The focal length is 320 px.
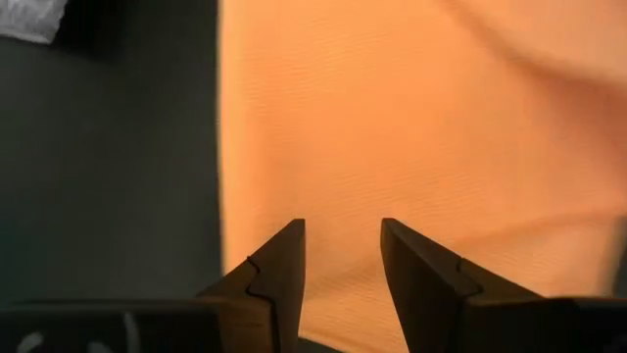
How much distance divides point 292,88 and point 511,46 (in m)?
0.092

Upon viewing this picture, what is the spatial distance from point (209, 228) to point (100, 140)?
0.062 metres

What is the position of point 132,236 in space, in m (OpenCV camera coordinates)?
(-0.082, 0.026, 0.141)

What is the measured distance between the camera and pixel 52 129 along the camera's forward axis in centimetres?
13.9

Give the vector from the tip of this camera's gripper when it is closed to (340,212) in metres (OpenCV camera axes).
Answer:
(0.000, -0.005, 0.024)

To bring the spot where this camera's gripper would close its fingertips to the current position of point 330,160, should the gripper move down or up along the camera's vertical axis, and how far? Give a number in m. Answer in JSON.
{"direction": "up", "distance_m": 0.027}

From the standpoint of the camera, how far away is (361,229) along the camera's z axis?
5.29 inches

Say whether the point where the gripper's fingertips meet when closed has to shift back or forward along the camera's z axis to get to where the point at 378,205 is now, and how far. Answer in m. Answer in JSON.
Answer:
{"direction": "forward", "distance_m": 0.025}

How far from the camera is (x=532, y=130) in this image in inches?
5.26

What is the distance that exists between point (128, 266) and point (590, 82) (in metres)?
0.214

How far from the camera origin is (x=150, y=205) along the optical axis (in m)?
0.140

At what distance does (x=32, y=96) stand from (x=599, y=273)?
26.1cm

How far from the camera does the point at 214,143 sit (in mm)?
138

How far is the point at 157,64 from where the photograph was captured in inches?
5.38

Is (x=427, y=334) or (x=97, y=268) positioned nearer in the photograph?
(x=427, y=334)

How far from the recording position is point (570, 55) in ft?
0.424

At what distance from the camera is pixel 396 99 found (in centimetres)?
13.4

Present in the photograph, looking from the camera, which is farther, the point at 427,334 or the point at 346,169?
the point at 346,169

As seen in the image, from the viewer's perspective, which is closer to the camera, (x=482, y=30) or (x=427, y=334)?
(x=427, y=334)

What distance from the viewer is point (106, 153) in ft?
0.456

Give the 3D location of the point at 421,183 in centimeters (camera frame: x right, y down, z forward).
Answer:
(4.5, 0.2, 13.4)

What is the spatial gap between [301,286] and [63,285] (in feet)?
0.407

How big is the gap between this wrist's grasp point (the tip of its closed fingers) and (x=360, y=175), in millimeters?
33

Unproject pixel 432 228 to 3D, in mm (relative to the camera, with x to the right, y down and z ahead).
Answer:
(50, 21, 135)

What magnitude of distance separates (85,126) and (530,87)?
192mm
